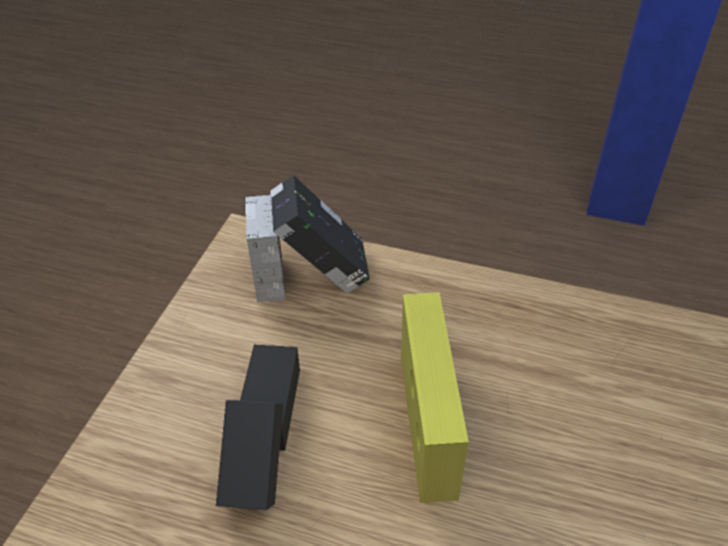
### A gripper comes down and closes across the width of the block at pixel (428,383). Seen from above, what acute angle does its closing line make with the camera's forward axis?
~86 degrees.

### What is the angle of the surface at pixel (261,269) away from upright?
~0 degrees.

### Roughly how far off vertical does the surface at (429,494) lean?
~0 degrees.

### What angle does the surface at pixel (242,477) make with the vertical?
~55 degrees.

